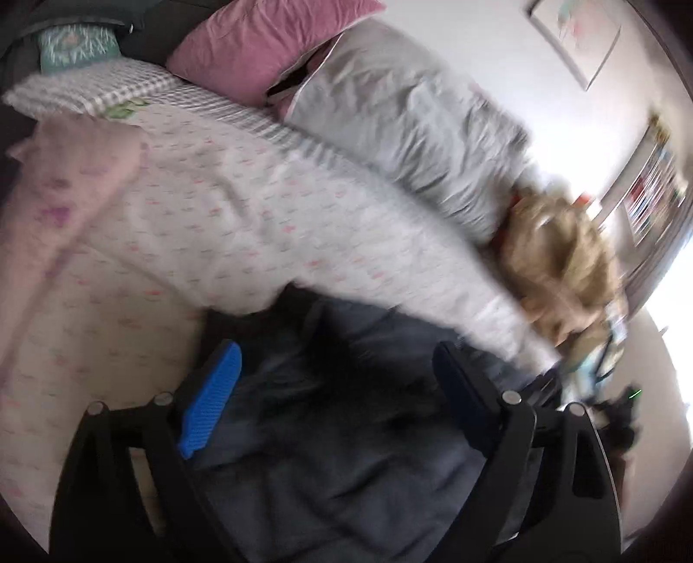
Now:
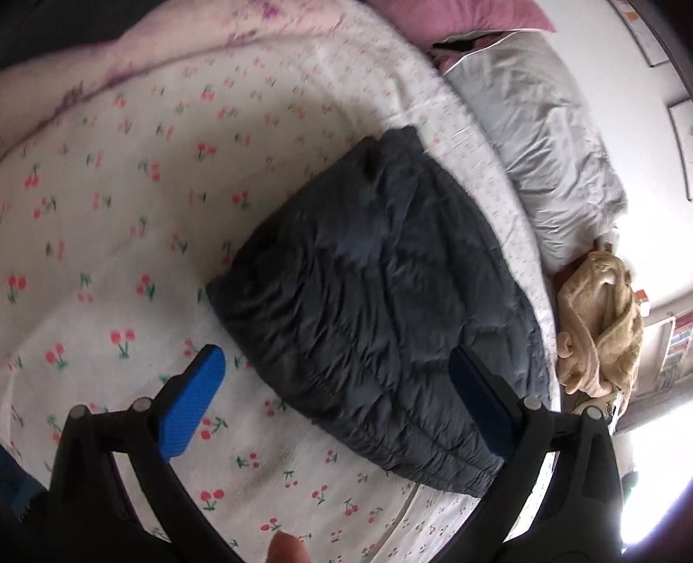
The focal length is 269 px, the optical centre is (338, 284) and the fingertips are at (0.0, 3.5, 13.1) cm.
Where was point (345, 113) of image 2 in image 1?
[175, 287]
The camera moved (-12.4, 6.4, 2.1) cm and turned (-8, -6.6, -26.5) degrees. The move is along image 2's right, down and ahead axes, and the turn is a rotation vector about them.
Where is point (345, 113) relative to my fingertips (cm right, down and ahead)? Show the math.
In image 1: (175, 287)
Lens distortion: too large to triangulate
Depth by eye ≈ 23.6 cm
Right of the camera ≈ 0.7 cm
Down from the camera ≈ -17.5 cm
Offset = (right, down, depth) − fingertips = (0.7, -17.5, 23.6) − (0.0, 3.5, 13.1) = (0.7, -21.0, 10.5) cm
If I closed now, would that point be between the fingertips? no
